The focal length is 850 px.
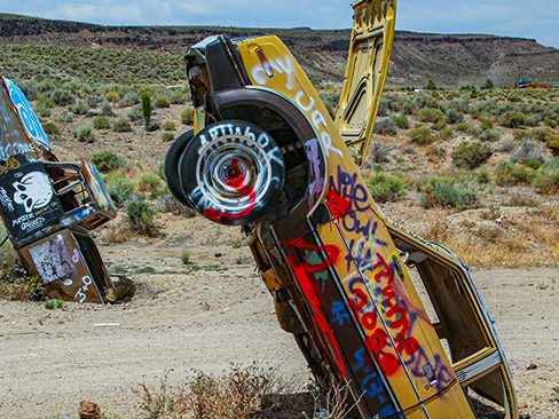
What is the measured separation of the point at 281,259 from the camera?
17.4ft

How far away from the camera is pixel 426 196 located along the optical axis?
2031cm

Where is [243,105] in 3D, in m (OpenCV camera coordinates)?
(-0.22, -0.63, 5.14)

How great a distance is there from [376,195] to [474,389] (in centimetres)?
1412

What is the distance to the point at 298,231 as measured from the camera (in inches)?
206

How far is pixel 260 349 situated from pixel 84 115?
89.6 ft

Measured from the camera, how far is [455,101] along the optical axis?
43593 mm

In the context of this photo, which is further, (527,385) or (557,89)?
(557,89)

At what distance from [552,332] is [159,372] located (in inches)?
173

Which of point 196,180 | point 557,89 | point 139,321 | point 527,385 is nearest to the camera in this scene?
point 196,180

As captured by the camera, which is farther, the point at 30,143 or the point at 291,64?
the point at 30,143

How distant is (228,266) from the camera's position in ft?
47.4

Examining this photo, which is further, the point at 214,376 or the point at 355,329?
the point at 214,376

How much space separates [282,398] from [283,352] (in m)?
2.05

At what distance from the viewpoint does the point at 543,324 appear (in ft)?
32.4

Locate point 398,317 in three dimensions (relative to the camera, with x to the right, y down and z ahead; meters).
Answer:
(0.75, 0.68, 5.43)

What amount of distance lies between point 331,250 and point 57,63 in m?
56.4

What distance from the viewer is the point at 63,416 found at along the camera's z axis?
6201 millimetres

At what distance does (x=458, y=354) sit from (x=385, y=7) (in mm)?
2705

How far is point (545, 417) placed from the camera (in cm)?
613

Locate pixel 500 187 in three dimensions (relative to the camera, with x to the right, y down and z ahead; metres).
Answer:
(5.93, -0.61, 23.38)

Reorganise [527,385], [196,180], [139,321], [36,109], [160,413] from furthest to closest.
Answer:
[36,109]
[139,321]
[527,385]
[160,413]
[196,180]

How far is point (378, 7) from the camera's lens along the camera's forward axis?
589cm
